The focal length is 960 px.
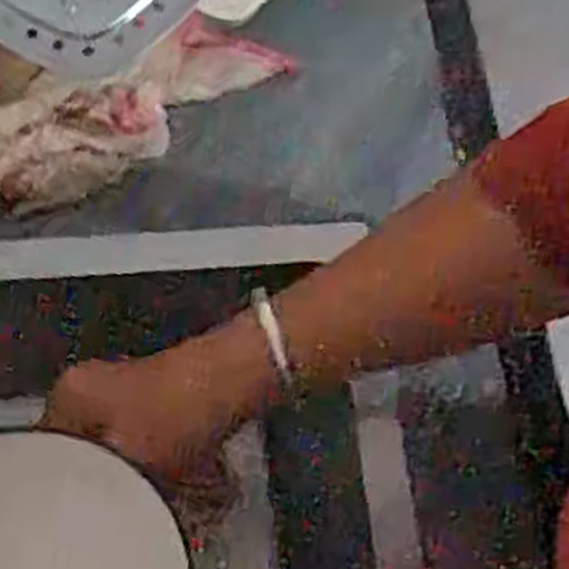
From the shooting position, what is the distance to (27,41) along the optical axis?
1.570 ft

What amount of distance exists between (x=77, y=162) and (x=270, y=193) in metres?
0.116

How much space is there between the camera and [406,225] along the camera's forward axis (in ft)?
1.515

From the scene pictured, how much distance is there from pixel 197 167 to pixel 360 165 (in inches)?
4.19

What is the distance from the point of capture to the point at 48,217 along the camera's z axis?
514 mm

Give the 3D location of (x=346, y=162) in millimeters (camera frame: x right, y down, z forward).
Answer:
(35, -73, 594)

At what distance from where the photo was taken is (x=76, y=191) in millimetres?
518

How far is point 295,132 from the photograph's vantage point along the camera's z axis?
584 millimetres

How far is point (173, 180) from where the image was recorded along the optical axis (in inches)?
21.19

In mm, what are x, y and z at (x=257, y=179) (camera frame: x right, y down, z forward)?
(-16, -61, 565)

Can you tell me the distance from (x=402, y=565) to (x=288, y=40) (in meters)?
0.304

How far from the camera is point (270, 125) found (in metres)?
0.577

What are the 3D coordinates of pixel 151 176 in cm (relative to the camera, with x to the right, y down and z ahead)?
(-7.4, -6.0, 53.2)

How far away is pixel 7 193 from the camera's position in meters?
0.505

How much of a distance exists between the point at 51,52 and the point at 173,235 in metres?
0.119

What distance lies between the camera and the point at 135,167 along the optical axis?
1.730 ft
